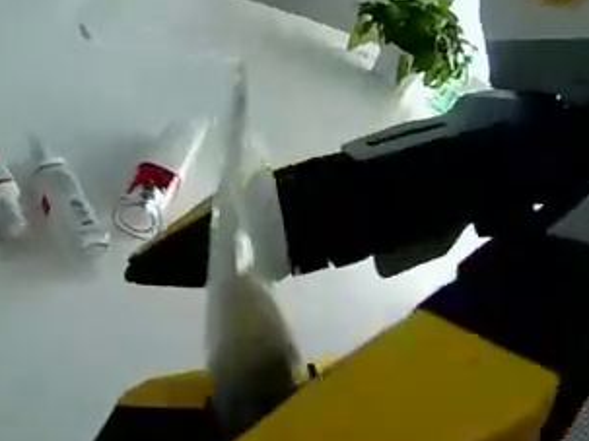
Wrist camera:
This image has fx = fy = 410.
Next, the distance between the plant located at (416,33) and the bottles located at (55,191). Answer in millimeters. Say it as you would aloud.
one thousand fifty millimetres
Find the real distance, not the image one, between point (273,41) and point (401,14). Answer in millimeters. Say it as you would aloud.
three hundred ninety-two millimetres
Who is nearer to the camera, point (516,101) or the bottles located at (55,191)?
point (516,101)
